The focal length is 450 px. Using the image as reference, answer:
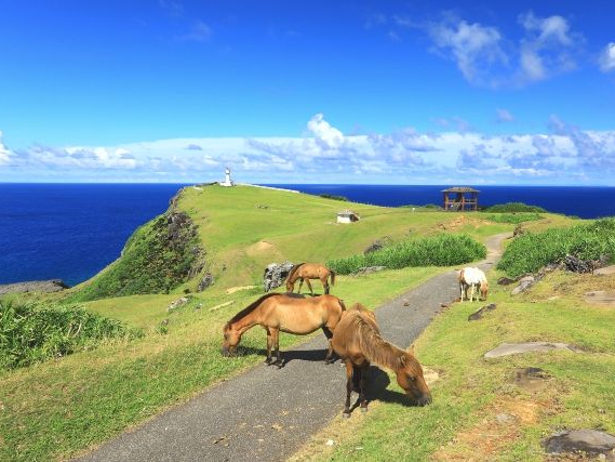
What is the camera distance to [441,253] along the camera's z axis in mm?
41607

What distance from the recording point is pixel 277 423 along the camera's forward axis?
11362 mm

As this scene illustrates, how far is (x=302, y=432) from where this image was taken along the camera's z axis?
10927 millimetres

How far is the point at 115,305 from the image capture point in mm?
43148

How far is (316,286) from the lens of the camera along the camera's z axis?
108 ft

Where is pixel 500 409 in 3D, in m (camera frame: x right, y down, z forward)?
(4.26, 3.93, 9.84)

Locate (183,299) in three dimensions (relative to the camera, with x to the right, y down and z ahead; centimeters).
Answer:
(-1122, 616, 4027)

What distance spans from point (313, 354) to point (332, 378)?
2.51 meters

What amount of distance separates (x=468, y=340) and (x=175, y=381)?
1043 cm

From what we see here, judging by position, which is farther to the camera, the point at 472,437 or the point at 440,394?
the point at 440,394

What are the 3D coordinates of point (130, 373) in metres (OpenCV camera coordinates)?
(-5.79, 4.67, 14.58)

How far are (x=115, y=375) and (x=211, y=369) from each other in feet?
10.0

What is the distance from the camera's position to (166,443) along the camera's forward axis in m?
10.7

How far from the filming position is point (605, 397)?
983 centimetres

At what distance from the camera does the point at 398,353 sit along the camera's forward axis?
1058cm

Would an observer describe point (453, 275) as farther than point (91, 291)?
No

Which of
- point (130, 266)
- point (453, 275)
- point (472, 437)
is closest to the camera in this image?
point (472, 437)

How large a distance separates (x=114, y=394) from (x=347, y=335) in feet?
23.8

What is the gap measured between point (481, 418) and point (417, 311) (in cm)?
1383

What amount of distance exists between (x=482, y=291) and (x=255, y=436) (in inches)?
702

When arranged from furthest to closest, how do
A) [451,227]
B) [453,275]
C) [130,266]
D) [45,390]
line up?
1. [130,266]
2. [451,227]
3. [453,275]
4. [45,390]

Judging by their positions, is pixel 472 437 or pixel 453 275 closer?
pixel 472 437

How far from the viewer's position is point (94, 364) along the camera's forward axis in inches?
612
